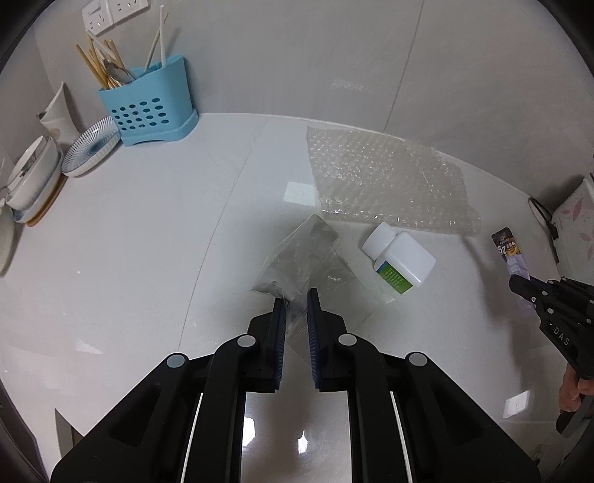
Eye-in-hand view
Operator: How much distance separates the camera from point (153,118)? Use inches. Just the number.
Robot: 10.7
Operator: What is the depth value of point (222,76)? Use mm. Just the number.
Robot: 277
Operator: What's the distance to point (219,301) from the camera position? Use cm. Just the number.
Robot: 20.7
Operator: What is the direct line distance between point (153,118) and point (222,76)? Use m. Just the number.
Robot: 0.127
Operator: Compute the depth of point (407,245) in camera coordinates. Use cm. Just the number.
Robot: 19.5
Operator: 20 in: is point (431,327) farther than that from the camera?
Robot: No.
